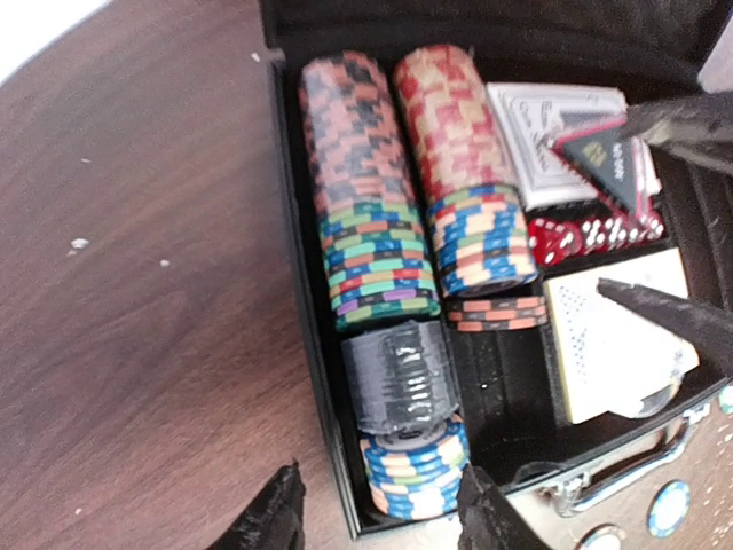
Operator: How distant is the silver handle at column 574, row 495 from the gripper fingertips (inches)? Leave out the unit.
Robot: 4.6
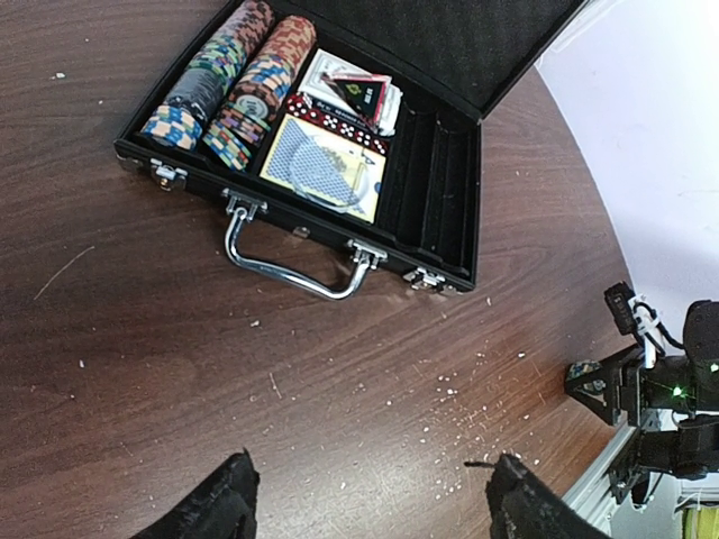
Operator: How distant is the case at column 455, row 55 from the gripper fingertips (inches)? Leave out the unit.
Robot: 15.2
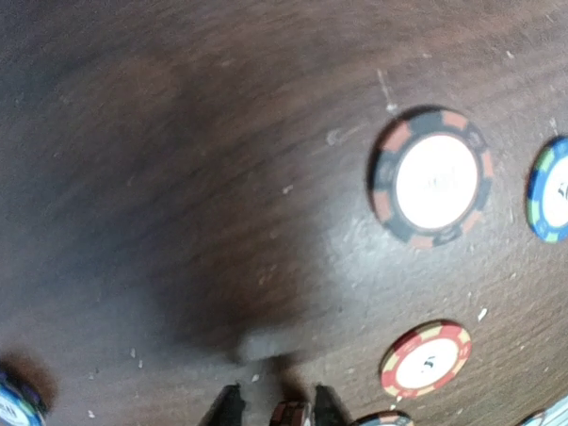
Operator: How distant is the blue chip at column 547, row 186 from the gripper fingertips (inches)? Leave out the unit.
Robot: 4.6
